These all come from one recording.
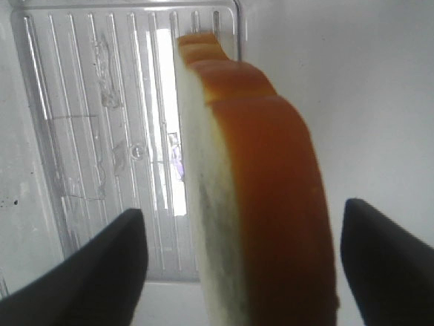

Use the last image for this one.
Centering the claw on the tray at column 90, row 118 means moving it 8 centimeters to the left and 0 centimeters up.
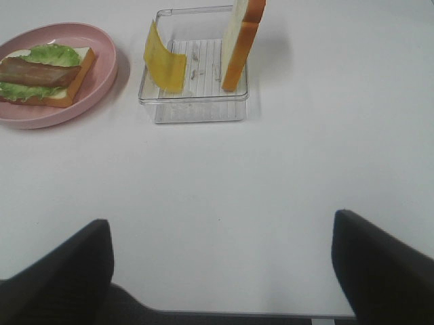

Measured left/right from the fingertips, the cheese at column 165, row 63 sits 7 centimeters to the left.
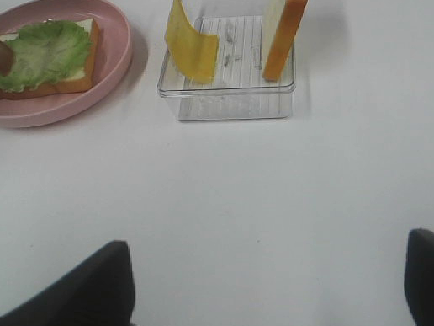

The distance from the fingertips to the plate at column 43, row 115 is 39 centimeters.
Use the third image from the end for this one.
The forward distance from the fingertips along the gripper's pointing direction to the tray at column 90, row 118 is 10 centimeters.
